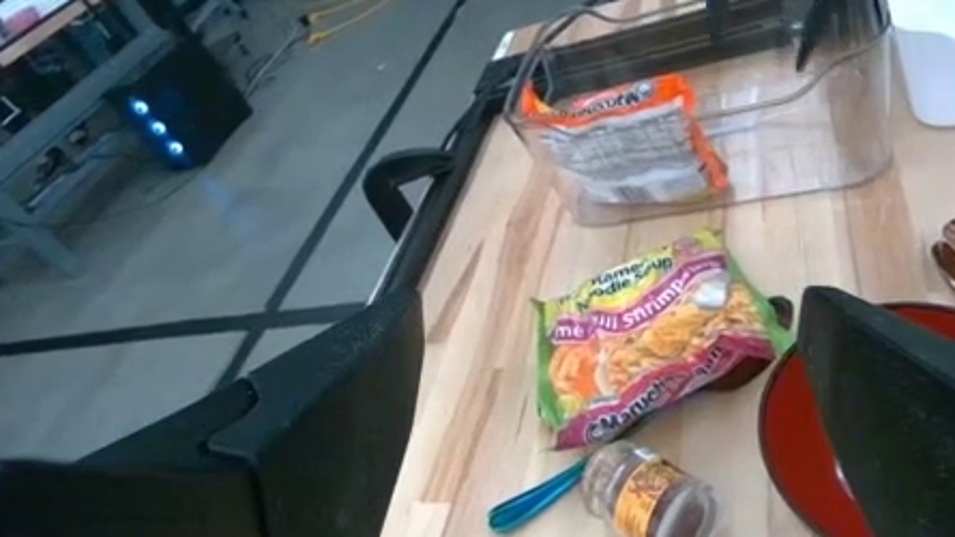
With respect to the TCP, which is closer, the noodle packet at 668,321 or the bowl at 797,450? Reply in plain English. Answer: closer: the bowl
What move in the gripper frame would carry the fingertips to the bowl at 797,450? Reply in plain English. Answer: In the end effector's own frame, reaching the bowl at 797,450 takes a move of 8.7 cm to the right, 13.9 cm down and 13.7 cm forward.
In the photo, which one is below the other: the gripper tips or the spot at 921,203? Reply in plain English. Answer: In the photo, the gripper tips are below the spot at 921,203.
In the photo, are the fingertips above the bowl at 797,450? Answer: Yes.
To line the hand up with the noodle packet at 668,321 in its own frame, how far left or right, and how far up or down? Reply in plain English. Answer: Move the gripper 4.7 cm to the right and 13.4 cm down.
